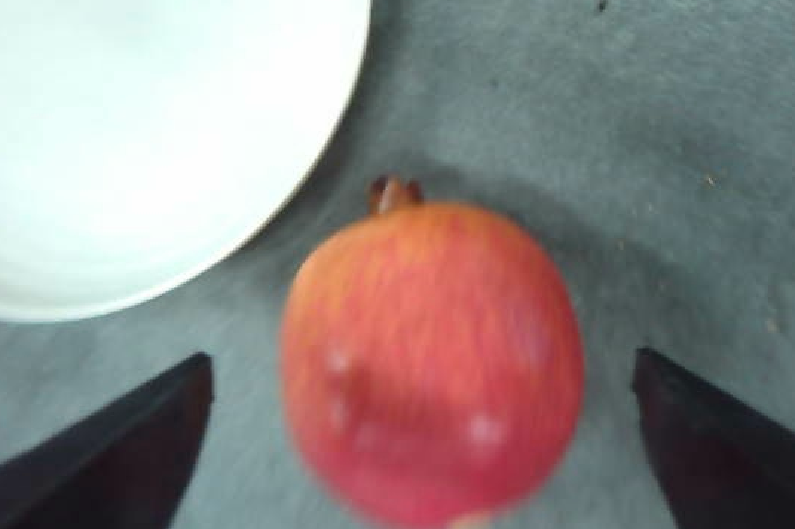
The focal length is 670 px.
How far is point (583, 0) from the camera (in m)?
0.23
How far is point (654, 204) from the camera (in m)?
0.21
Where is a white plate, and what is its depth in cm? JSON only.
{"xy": [155, 20], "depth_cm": 24.8}
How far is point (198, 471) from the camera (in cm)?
21.7
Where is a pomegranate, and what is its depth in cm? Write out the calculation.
Pixel: (433, 355)
Opposite edges: (356, 509), (503, 217)
Apparent size = sqrt((503 - 356)**2 + (509 - 217)**2) = 327 px
Physical size ~ 7.5 cm
Depth = focal length * physical size / apparent size = 670 * 7.5 / 327 = 15.4 cm
